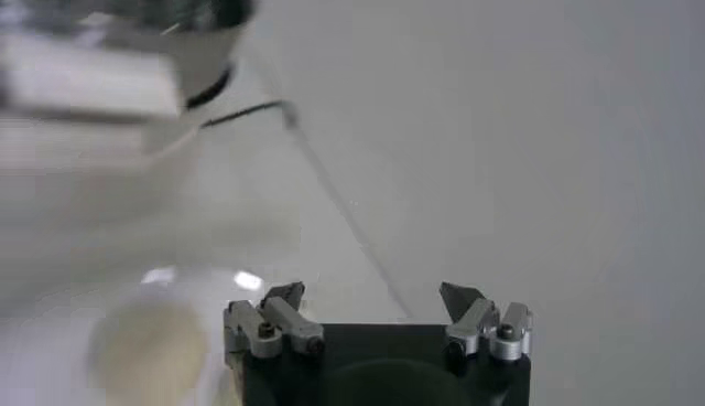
(1) Estimate the distance from the camera to the point at [500, 173]. Measure in millimetres. No need to be exact. Number only.
Solution: 406
(2) Estimate the distance from the camera to the point at [543, 303]. Measure in millimetres. No need to be exact. Number only.
Solution: 389
(3) Estimate the distance from the camera to the point at [201, 30]. Measure in millimetres. No need to be exact. Number only.
Solution: 235
(4) Estimate the distance from the camera to the point at [314, 290]. Measure in millimetres. No need to be exact. Number only.
Solution: 431
(5) Estimate the distance from the camera to the point at [106, 311]. Measure in millimetres. No need to be exact. Number only.
Solution: 288
